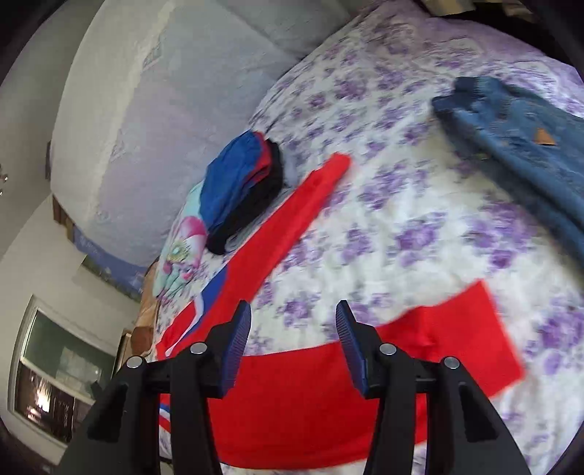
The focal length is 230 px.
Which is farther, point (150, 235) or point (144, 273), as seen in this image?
point (144, 273)

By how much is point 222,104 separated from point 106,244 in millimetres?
1132

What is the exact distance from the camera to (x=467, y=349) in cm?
9.5

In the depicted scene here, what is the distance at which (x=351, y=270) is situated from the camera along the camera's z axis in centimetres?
20.6

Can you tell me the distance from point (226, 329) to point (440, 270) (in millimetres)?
141

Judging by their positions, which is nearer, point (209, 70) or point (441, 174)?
point (441, 174)

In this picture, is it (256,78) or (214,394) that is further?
(256,78)

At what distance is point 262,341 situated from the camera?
25.0 centimetres

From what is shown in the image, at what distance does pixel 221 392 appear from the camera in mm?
61

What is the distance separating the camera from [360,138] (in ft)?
1.029

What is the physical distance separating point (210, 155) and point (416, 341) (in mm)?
906

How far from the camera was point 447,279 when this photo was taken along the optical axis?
0.126 m

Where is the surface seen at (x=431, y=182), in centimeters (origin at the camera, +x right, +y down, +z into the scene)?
(12.7, -6.2, 17.2)

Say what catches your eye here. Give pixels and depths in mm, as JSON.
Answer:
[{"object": "red pants", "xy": [292, 395], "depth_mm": 177}]

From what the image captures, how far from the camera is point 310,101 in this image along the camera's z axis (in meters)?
0.496

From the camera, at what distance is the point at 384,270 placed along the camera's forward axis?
175 millimetres

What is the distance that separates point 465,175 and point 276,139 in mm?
554

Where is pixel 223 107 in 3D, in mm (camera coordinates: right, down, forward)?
(-243, -492, 640)
